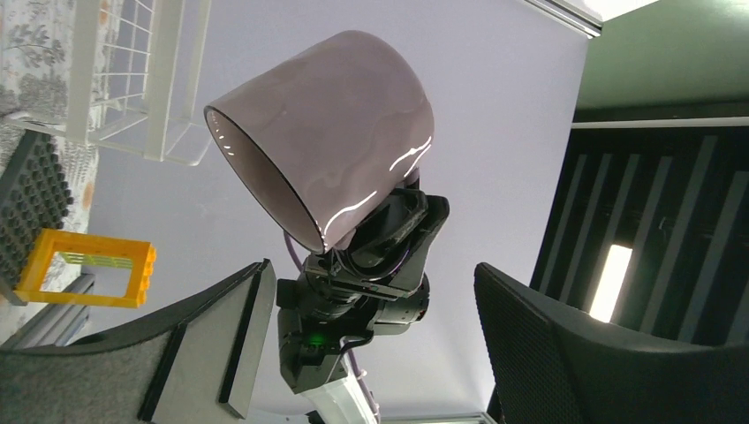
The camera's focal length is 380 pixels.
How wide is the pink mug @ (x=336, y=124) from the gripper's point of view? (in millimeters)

It measures about 106 millimeters.

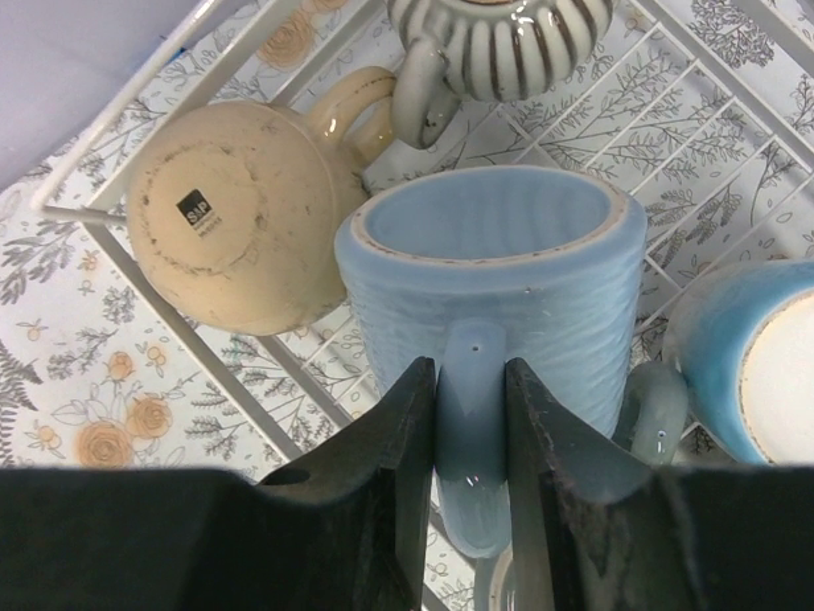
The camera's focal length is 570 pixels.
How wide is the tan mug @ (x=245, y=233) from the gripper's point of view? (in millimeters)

It measures about 91 millimeters.

